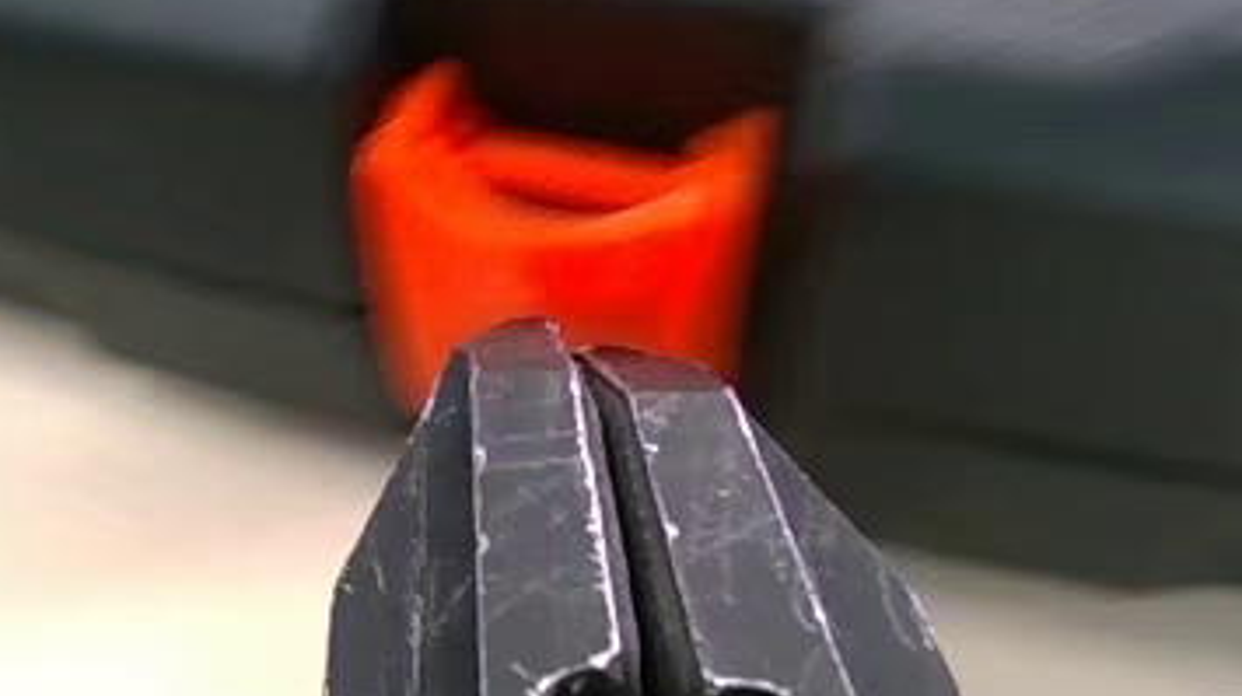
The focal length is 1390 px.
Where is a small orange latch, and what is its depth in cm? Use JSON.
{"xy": [484, 222], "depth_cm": 10.0}
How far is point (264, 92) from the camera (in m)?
0.108
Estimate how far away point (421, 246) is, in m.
0.109
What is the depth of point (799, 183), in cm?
10.3
